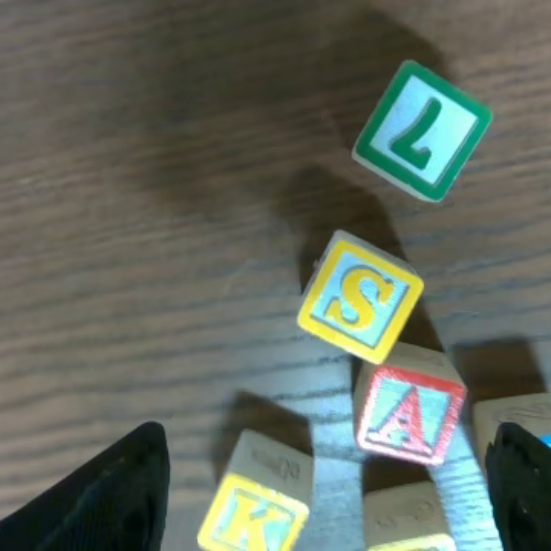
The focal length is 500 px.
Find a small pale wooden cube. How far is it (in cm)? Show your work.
Location: (406, 527)
Edge pixels: (365, 519), (445, 516)
Size in the image = sqrt((445 - 365)**2 + (519 - 516)**2) = 80 px
Actual size ~ 2.9 cm
Depth = focal length * actual size / size in the image = 500 * 2.9 / 80 = 18.1 cm
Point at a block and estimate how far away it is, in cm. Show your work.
Location: (427, 124)
Edge pixels: (392, 181), (451, 84)
Size in the image = sqrt((451 - 392)**2 + (181 - 84)**2) = 114 px
Actual size ~ 3.1 cm
Depth = focal length * actual size / size in the image = 500 * 3.1 / 114 = 13.6 cm
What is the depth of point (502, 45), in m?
0.17
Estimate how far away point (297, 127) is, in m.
0.17
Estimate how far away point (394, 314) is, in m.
0.15
